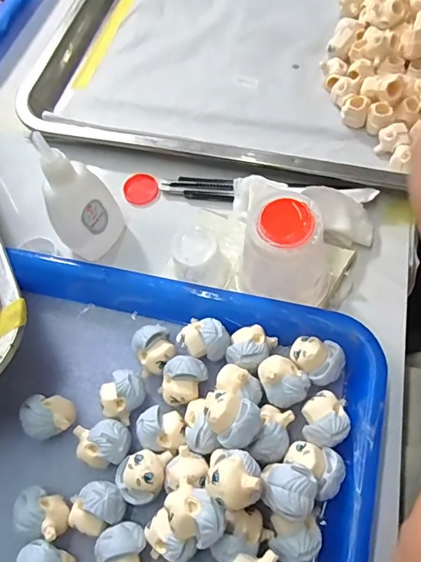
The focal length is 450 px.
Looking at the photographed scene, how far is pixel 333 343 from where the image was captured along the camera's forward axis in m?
0.248

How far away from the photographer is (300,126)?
0.350 metres

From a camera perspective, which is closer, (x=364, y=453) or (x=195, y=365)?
(x=364, y=453)

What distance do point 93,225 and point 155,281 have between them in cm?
5.9

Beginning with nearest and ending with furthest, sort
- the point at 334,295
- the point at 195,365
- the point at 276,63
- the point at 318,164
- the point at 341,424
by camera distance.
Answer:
the point at 341,424 < the point at 195,365 < the point at 334,295 < the point at 318,164 < the point at 276,63

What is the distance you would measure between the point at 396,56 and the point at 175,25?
19.8 cm

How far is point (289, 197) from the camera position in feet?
0.774

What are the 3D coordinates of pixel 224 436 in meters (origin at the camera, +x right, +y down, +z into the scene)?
(0.007, 0.074, 0.214)

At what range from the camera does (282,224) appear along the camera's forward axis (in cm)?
22.8

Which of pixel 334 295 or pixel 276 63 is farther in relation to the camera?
pixel 276 63

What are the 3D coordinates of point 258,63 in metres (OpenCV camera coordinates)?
(0.041, -0.185, 0.385)

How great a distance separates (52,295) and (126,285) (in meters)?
0.057

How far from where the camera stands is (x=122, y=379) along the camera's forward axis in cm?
24.3

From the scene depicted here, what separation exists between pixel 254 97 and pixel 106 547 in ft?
1.063

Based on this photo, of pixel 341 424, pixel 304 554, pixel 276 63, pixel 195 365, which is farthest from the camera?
pixel 276 63

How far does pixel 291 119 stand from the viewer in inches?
13.89

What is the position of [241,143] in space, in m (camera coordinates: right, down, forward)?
(0.024, -0.107, 0.351)

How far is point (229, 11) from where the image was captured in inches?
16.38

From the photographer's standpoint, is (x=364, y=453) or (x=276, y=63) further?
(x=276, y=63)

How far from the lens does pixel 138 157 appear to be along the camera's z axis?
0.347 metres

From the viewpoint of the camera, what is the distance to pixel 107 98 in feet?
1.239

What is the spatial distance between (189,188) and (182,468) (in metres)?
0.192

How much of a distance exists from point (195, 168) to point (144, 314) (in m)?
0.124
